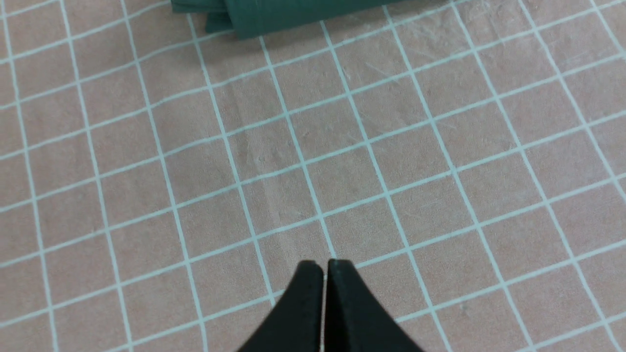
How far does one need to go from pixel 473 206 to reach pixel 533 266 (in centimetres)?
5.1

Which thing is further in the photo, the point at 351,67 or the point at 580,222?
the point at 351,67

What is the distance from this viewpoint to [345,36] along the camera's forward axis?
33.3 cm

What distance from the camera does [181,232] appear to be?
304 millimetres

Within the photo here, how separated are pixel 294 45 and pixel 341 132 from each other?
0.079 m

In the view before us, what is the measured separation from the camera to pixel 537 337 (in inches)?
10.65

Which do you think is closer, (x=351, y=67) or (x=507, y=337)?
(x=507, y=337)

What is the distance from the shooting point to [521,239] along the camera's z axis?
28.5cm

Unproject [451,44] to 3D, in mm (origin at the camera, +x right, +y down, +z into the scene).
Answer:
(100, -100, 324)

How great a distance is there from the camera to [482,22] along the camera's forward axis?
326mm

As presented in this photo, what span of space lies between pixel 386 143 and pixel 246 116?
10.3 cm

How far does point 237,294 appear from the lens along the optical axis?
29.1 centimetres

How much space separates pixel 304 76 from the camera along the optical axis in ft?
1.073

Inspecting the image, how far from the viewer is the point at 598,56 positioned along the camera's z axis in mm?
311

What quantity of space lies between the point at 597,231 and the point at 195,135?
27.5 cm

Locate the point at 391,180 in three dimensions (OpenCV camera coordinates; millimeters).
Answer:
(52, -1, 302)

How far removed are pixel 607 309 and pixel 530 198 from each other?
7.9 cm

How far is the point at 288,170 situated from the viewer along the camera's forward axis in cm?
31.0

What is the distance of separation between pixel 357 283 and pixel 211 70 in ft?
0.892

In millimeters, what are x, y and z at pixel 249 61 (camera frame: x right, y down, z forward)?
(-50, -90, 333)
